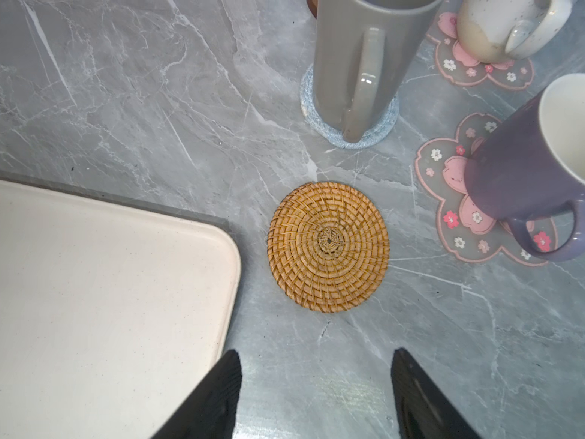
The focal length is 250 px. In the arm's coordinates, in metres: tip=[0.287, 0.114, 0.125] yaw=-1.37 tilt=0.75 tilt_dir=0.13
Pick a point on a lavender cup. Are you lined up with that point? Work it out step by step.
Lavender cup: at (529, 172)
Spot straight below the gripper: (304, 326)
Error right in the picture ≈ 0.160 m
Error up in the picture ≈ 0.101 m
Picture right, in the arm's axes = (cos(yaw), sin(yaw)) = (cos(-1.37), sin(-1.37)) = (0.199, -0.980)
Picture up, in the arm's axes = (-sin(yaw), cos(yaw)) = (0.980, 0.199)
Move = error right × picture right + error up × picture up = 0.160 × (0.199, -0.980) + 0.101 × (0.980, 0.199) = (0.131, -0.137) m
New position = tip + move = (0.287, 0.114) + (0.131, -0.137) = (0.418, -0.023) m
Distance to move = √(0.131² + (-0.137)²) = 0.190 m
Lined up (within 0.02 m)? 0.190 ≥ 0.02, so no
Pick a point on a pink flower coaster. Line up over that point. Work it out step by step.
Pink flower coaster: at (443, 183)
Spot straight below the gripper: (304, 326)
Error right in the picture ≈ 0.137 m
Error up in the picture ≈ 0.121 m
Picture right, in the arm's axes = (cos(yaw), sin(yaw)) = (cos(-1.37), sin(-1.37)) = (0.199, -0.980)
Picture up, in the arm's axes = (-sin(yaw), cos(yaw)) = (0.980, 0.199)
Move = error right × picture right + error up × picture up = 0.137 × (0.199, -0.980) + 0.121 × (0.980, 0.199) = (0.146, -0.110) m
New position = tip + move = (0.287, 0.114) + (0.146, -0.110) = (0.433, 0.004) m
Distance to move = √(0.146² + (-0.110)²) = 0.183 m
Lined up before the move (within 0.02 m)? 0.183 ≥ 0.02, so no
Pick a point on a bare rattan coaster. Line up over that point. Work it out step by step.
Bare rattan coaster: at (328, 248)
Spot straight below the gripper: (304, 326)
Error right in the picture ≈ 0.020 m
Error up in the picture ≈ 0.059 m
Picture right, in the arm's axes = (cos(yaw), sin(yaw)) = (cos(-1.37), sin(-1.37)) = (0.199, -0.980)
Picture up, in the arm's axes = (-sin(yaw), cos(yaw)) = (0.980, 0.199)
Move = error right × picture right + error up × picture up = 0.020 × (0.199, -0.980) + 0.059 × (0.980, 0.199) = (0.062, -0.008) m
New position = tip + move = (0.287, 0.114) + (0.062, -0.008) = (0.349, 0.106) m
Distance to move = √(0.062² + (-0.008)²) = 0.063 m
Lined up before the move (within 0.02 m)? 0.063 ≥ 0.02, so no
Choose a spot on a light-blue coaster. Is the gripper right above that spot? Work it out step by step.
Light-blue coaster: at (311, 113)
Spot straight below the gripper: (304, 326)
Error right in the picture ≈ 0.006 m
Error up in the picture ≈ 0.186 m
Picture right, in the arm's axes = (cos(yaw), sin(yaw)) = (cos(-1.37), sin(-1.37)) = (0.199, -0.980)
Picture up, in the arm's axes = (-sin(yaw), cos(yaw)) = (0.980, 0.199)
Move = error right × picture right + error up × picture up = 0.006 × (0.199, -0.980) + 0.186 × (0.980, 0.199) = (0.183, 0.031) m
New position = tip + move = (0.287, 0.114) + (0.183, 0.031) = (0.470, 0.145) m
Distance to move = √(0.183² + 0.031²) = 0.186 m
Lined up (within 0.02 m)? 0.186 ≥ 0.02, so no
